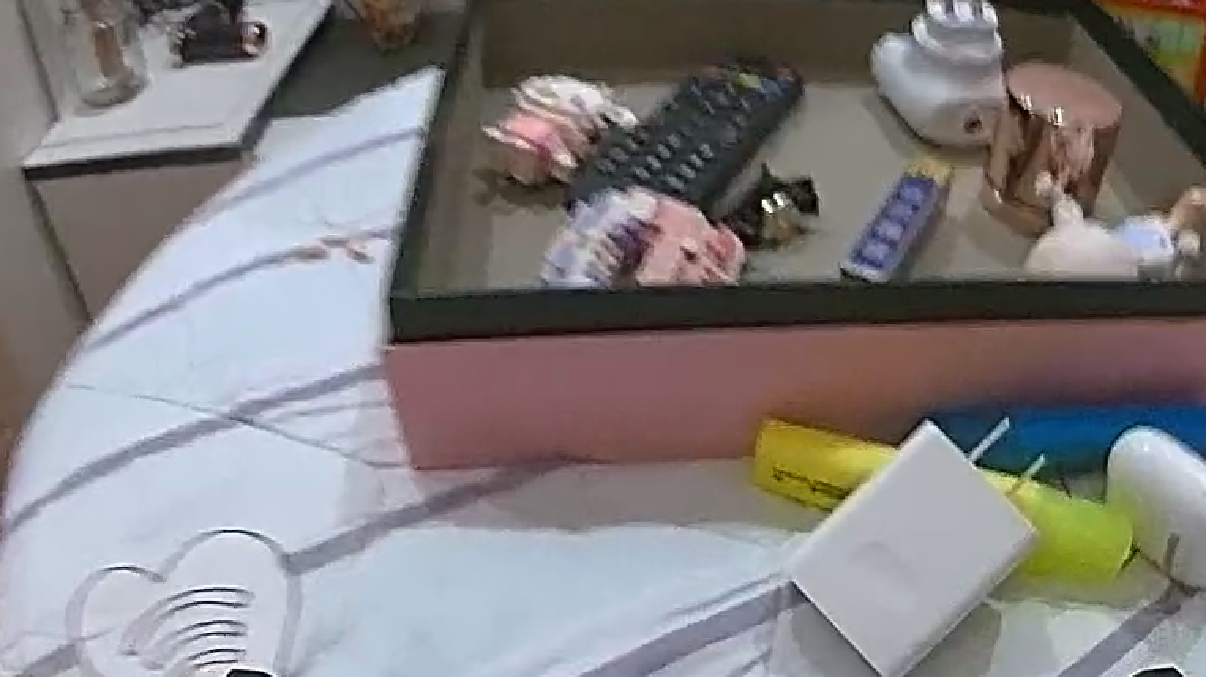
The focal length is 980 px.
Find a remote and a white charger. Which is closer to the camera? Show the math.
Remote: pixel (704, 131), depth ≈ 36.3 cm
White charger: pixel (924, 538), depth ≈ 22.2 cm
Compare the depths: 22.2 < 36.3
Answer: white charger
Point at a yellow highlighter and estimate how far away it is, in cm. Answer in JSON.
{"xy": [810, 466], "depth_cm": 25.4}
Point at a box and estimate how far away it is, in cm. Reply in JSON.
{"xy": [502, 366], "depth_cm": 24.4}
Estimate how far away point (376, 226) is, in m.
0.34
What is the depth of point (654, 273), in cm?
27.4
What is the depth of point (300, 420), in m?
0.28
